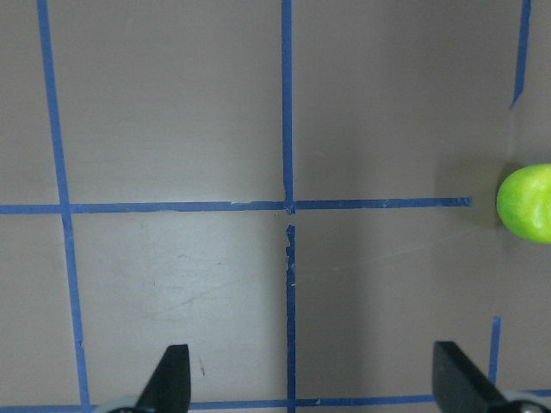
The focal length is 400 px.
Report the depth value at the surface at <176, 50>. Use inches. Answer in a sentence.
It's 15.8 inches away.
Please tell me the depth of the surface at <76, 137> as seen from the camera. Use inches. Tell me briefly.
16.3 inches or so.
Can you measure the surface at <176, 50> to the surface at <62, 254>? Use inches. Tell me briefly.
Roughly 9.8 inches in a straight line.
